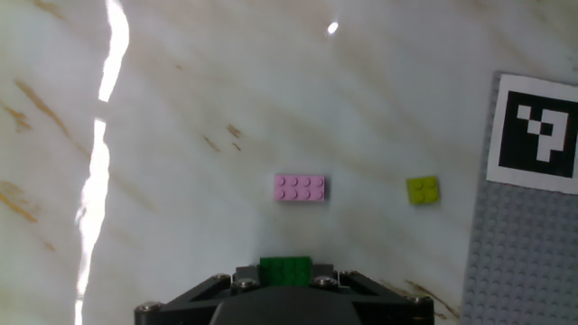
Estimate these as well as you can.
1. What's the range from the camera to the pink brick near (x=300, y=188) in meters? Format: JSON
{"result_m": 0.257}
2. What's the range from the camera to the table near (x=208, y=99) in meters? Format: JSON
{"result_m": 0.266}
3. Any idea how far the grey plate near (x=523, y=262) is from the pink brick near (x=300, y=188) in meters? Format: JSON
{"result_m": 0.153}
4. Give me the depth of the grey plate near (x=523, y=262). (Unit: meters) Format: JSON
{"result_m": 0.266}
